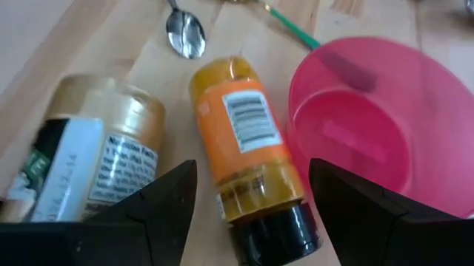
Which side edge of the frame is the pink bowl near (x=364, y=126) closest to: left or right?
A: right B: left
A
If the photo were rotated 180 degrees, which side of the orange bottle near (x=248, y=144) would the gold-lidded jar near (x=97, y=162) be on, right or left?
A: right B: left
A
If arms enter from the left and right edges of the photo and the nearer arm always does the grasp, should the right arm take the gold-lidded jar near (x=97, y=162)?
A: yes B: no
B
